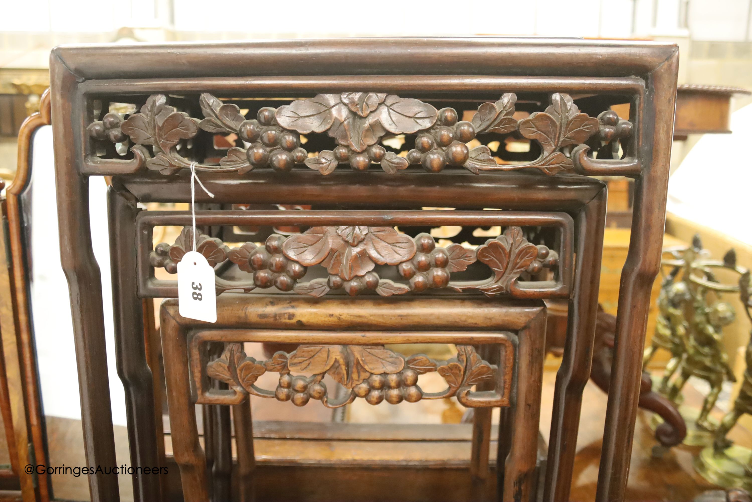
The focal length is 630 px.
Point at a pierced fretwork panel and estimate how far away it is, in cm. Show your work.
Pixel: (355, 133)
Edges: (88, 129), (629, 133)
Size in the image = sqrt((629 - 88)^2 + (133 - 129)^2) = 541 px
Actual size: about 37.0 cm
Depth = focal length * actual size / size in the image = 630 * 37.0 / 541 = 43.1 cm
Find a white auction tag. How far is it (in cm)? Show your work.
Pixel: (196, 288)
Edges: (190, 251), (201, 320)
Size in the image = sqrt((201 - 190)^2 + (320 - 251)^2) = 70 px
Actual size: about 5.0 cm
Depth = focal length * actual size / size in the image = 630 * 5.0 / 70 = 45.0 cm
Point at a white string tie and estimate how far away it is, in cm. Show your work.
Pixel: (193, 196)
Edges: (194, 250), (195, 163)
Size in the image = sqrt((195 - 194)^2 + (250 - 163)^2) = 87 px
Actual size: about 6.1 cm
Depth = focal length * actual size / size in the image = 630 * 6.1 / 87 = 44.2 cm
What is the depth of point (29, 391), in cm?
64.3
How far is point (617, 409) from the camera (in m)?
0.472
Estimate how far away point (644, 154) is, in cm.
43.3
